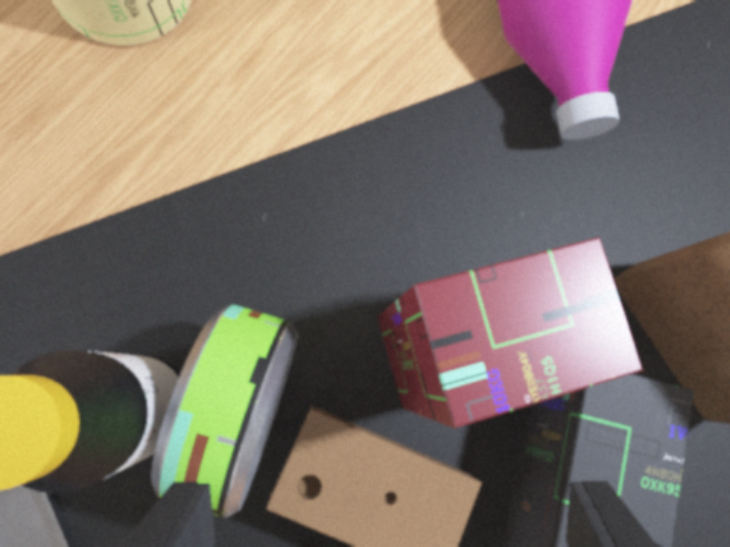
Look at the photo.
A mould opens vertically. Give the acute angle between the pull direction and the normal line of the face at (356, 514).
0 deg
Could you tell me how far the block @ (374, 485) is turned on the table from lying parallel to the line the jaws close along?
24 deg
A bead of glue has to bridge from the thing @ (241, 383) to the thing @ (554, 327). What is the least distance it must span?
4.2 cm
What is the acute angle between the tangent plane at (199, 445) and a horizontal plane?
17 deg
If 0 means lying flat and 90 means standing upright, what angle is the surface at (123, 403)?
69 deg
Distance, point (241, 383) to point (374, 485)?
9.0 cm
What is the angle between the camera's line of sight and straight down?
11 deg
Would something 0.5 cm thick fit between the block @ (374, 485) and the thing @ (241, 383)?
yes
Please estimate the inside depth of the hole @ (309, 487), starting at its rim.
1.0 cm
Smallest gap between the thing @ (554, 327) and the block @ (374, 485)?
1.7 cm
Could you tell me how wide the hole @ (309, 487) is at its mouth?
1.1 cm
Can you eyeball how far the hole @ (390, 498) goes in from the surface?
0.6 cm
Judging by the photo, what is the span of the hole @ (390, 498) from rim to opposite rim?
0.6 cm
